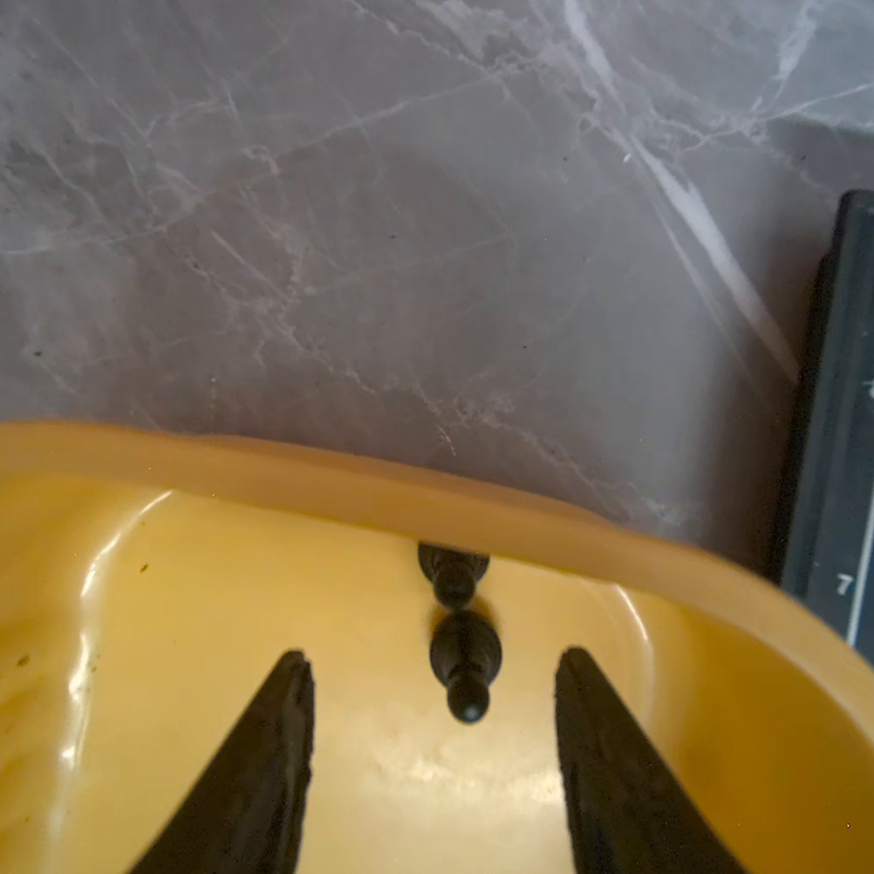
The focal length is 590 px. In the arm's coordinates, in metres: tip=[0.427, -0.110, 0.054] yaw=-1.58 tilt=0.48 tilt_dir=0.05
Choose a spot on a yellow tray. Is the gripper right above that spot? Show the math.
Yellow tray: pixel (162, 453)
Spot straight below the gripper: (437, 608)
Offset right in the picture: about -0.030 m
Offset up in the picture: about 0.040 m
Picture right, in the arm's axes = (cos(yaw), sin(yaw)) = (cos(-1.58), sin(-1.58)) = (-0.009, -1.000)
Picture up, in the arm's axes = (-sin(yaw), cos(yaw)) = (1.000, -0.009)
Move = offset right * picture right + offset up * picture up = -0.030 * (-0.009, -1.000) + 0.040 * (1.000, -0.009) = (0.040, 0.030) m
Target = tip + move = (0.427, -0.110) + (0.040, 0.030) = (0.467, -0.080) m
Distance to move = sqrt(0.040^2 + 0.030^2) = 0.050 m
Lined up (within 0.02 m)? 0.050 >= 0.02, so no
